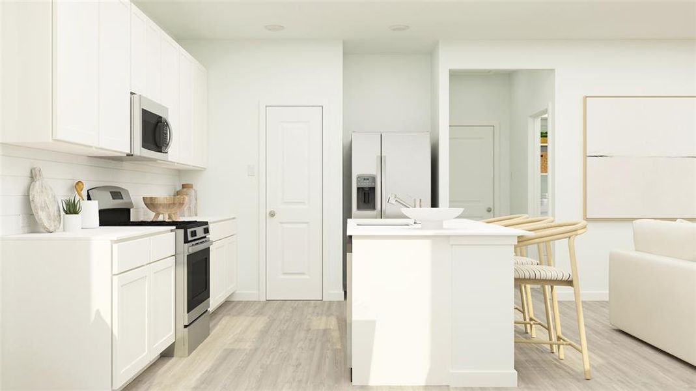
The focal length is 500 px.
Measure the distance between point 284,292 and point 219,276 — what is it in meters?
0.86

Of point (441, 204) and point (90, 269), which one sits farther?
point (441, 204)

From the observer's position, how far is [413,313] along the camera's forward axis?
2775 mm

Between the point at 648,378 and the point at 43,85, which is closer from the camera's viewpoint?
the point at 43,85

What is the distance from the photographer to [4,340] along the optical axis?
2.46 metres

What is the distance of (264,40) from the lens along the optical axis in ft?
16.9

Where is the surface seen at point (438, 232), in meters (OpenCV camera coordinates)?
(0.49, 0.20, 2.74)

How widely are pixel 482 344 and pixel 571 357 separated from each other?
0.94 metres

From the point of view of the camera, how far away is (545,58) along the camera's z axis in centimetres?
517

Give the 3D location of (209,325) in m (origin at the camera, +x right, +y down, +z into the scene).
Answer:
(-1.12, 1.06, 4.08)

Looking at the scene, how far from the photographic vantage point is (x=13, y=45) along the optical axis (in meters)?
2.48

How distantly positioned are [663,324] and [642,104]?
270 centimetres

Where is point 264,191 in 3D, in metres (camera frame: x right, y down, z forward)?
(-0.86, -0.04, 5.13)

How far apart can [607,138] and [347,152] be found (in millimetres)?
2721

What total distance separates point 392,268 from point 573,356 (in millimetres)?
1493

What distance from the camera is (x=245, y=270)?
515 centimetres

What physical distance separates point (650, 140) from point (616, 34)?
1.12 m

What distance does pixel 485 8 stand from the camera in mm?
4273

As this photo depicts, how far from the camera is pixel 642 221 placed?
374 centimetres

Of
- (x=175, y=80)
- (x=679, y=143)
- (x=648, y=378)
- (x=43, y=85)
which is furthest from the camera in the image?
(x=679, y=143)

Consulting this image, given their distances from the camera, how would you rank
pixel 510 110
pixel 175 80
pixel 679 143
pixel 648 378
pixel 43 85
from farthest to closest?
pixel 510 110
pixel 679 143
pixel 175 80
pixel 648 378
pixel 43 85

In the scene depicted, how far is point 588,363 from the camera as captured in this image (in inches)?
114

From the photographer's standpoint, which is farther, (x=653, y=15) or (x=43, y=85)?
(x=653, y=15)
